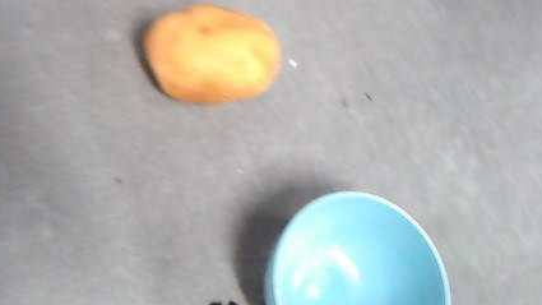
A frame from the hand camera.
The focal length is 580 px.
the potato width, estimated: 6.2 centimetres
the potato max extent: 9.1 centimetres
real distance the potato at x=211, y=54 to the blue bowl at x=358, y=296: 19.0 centimetres
